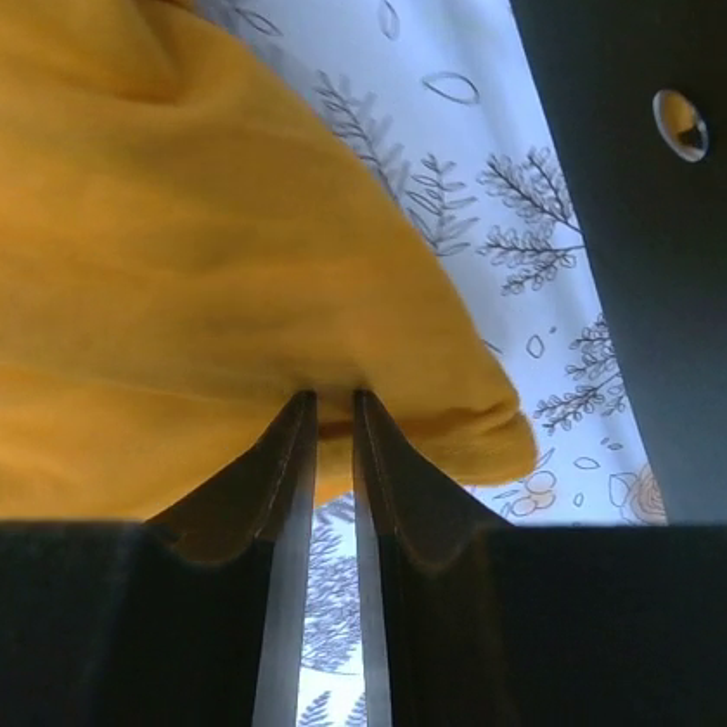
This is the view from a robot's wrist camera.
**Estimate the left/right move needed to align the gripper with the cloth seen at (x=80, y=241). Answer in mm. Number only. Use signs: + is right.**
-45

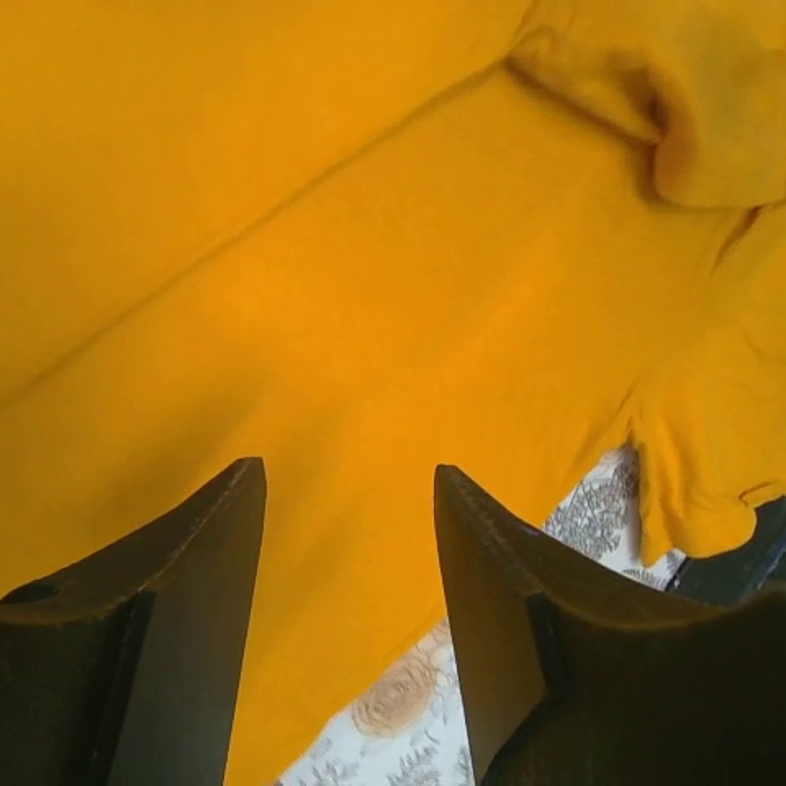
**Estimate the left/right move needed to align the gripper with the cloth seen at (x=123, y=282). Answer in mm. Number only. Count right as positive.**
-61

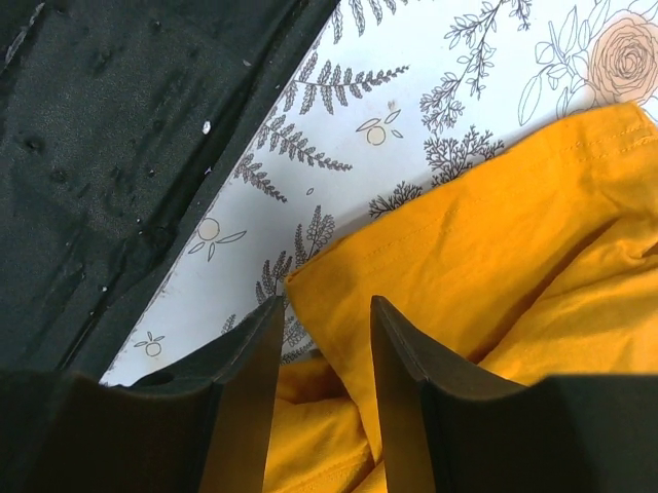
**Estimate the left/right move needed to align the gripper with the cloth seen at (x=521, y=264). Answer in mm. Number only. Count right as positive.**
+85

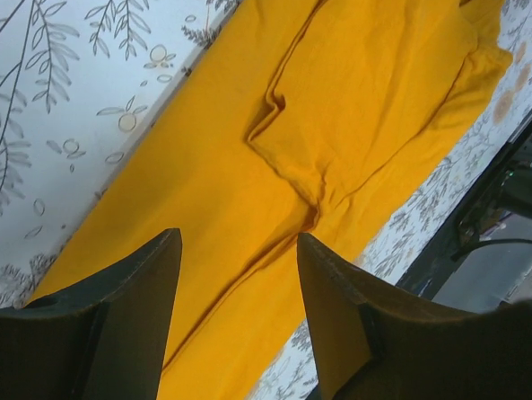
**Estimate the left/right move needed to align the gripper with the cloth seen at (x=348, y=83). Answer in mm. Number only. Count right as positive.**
+68

